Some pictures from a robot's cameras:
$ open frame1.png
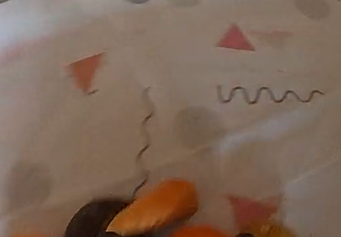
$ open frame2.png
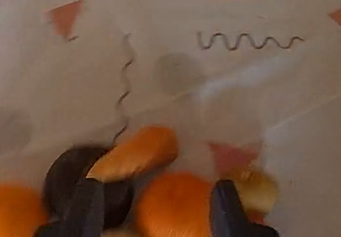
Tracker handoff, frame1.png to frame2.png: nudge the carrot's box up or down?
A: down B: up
B
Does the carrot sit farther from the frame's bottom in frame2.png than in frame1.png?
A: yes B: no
A
